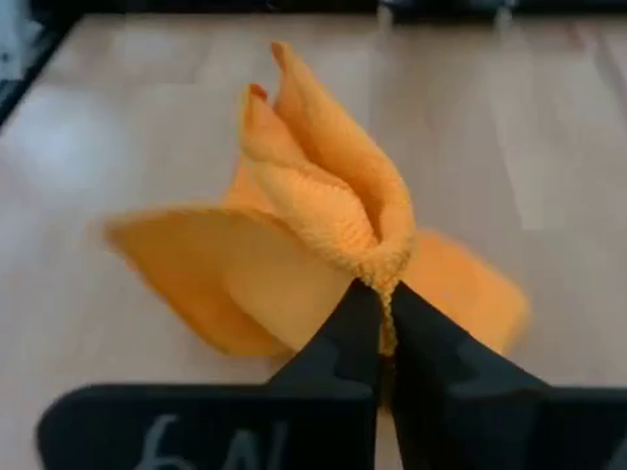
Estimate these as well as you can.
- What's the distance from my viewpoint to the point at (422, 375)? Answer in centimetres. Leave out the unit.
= 6.2
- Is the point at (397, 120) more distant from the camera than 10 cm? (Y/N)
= Y
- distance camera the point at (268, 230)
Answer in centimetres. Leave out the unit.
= 13.0
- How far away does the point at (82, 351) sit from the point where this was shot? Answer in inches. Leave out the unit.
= 8.9
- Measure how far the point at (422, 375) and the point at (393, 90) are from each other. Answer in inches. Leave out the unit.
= 12.2
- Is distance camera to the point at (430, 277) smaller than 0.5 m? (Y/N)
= Y
